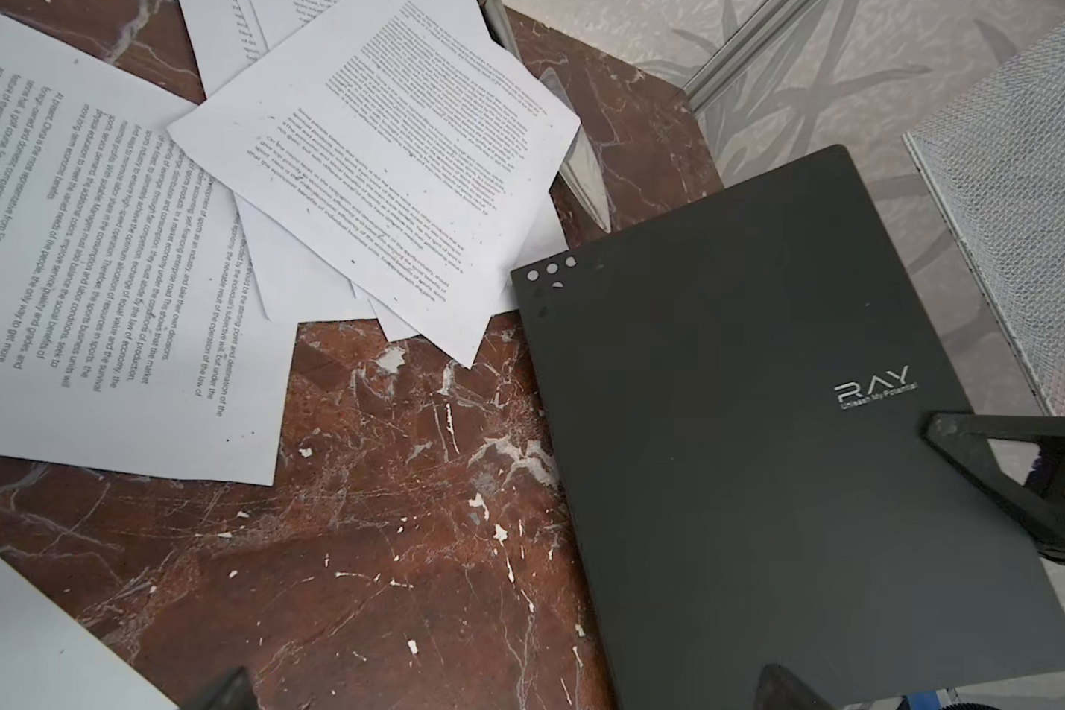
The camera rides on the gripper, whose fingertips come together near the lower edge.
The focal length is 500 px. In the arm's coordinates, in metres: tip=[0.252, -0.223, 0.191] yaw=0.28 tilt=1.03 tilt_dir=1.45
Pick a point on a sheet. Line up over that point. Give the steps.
Sheet: pixel (27, 308)
Spot straight below the gripper: (285, 683)
Gap right in the picture ≈ -0.132 m
Gap up in the picture ≈ 0.140 m
Picture right, in the arm's axes = (cos(yaw), sin(yaw)) = (cos(0.28), sin(0.28)) = (0.961, 0.276)
Picture up, in the arm's axes = (-sin(yaw), cos(yaw)) = (-0.276, 0.961)
Move = gap right × picture right + gap up × picture up = -0.132 × (0.961, 0.276) + 0.140 × (-0.276, 0.961) = (-0.165, 0.098) m
Target = tip + move = (0.252, -0.223) + (-0.165, 0.098) = (0.087, -0.125) m
Length of the move = √((-0.165)² + 0.098²) = 0.192 m
Lined up already (within 0.02 m)? 0.192 ≥ 0.02, so no
